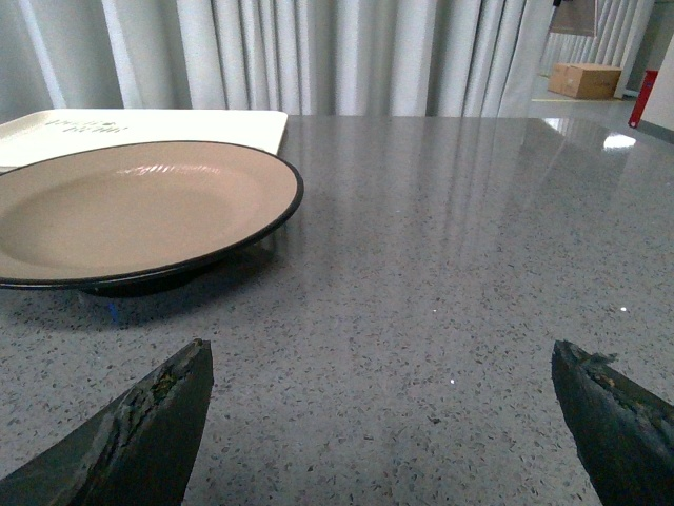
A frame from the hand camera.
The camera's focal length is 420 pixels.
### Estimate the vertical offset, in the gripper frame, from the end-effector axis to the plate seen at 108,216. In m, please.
Down 0.055 metres

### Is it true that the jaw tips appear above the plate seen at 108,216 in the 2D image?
No

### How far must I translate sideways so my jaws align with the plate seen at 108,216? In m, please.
Left 0.173 metres

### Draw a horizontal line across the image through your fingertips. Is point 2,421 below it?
Yes

